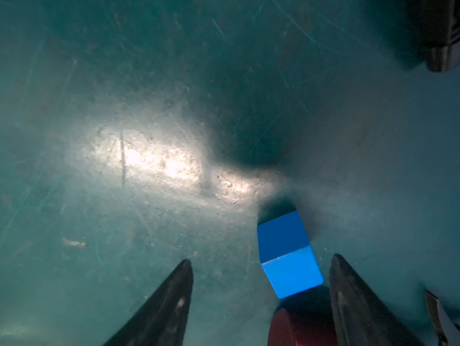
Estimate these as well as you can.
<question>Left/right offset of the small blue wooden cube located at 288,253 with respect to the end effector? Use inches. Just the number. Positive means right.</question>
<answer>0.7</answer>
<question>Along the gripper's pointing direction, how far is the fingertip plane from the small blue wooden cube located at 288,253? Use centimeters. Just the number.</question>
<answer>1.2</answer>
